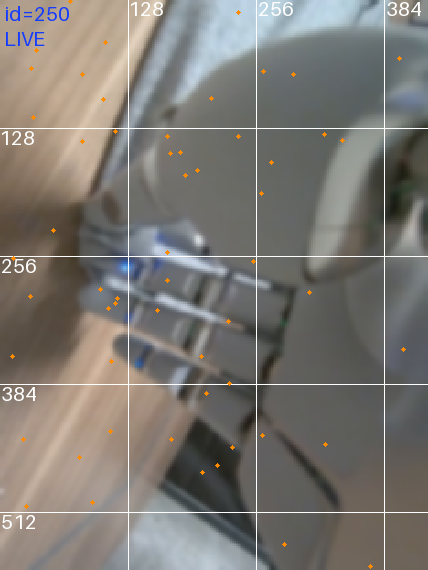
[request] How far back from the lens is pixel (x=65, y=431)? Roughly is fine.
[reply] 7 inches
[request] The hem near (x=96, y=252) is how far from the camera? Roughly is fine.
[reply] 5 inches
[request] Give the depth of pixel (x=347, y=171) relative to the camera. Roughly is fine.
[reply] 2 inches
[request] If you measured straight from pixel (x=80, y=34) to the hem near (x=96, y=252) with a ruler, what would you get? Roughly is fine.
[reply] 3 inches
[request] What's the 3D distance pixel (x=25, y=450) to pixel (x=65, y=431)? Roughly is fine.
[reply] 1 inch
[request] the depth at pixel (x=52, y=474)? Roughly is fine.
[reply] 7 inches
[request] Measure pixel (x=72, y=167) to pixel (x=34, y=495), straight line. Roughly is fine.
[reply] 7 inches
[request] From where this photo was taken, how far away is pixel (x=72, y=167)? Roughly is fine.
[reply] 4 inches
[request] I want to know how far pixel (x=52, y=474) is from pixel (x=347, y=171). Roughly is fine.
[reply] 9 inches
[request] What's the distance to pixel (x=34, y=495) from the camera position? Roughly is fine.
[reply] 7 inches
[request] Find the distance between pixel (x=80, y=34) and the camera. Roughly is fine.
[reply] 4 inches
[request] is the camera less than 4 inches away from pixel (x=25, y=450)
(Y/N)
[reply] N
